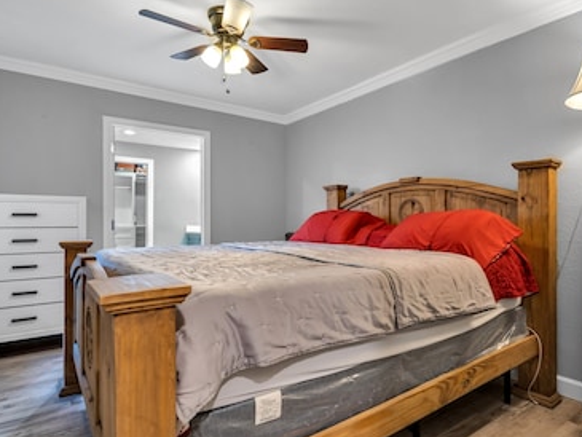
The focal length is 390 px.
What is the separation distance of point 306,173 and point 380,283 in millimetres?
3270

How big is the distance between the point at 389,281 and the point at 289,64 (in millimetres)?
2437

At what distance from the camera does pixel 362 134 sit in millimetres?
3779

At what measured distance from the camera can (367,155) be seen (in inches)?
146

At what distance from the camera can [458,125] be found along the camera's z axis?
280 cm

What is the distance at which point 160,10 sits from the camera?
8.56ft

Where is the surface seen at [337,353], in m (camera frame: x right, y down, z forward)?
(0.17, 0.46, 1.31)

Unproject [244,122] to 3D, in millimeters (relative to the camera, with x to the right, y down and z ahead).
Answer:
(-494, -1131, 4745)

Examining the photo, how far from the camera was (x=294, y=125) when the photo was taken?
16.0 ft

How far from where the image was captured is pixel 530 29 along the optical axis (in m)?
2.33

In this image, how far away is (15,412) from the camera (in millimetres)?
2310

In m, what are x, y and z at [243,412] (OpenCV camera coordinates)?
(-0.12, 0.55, 1.13)

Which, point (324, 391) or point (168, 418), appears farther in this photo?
point (324, 391)

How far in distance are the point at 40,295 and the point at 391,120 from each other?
319 centimetres

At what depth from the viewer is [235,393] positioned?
1.12 meters

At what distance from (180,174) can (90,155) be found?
10.8ft

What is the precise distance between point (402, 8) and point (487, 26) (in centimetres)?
64

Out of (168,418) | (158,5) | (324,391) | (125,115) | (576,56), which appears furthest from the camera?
(125,115)

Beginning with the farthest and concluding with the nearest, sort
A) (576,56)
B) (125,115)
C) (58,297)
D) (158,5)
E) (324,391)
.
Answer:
(125,115) > (58,297) > (158,5) > (576,56) > (324,391)

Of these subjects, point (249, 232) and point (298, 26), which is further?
point (249, 232)

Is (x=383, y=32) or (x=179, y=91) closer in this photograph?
(x=383, y=32)

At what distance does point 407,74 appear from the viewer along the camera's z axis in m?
3.26

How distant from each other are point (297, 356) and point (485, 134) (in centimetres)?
219
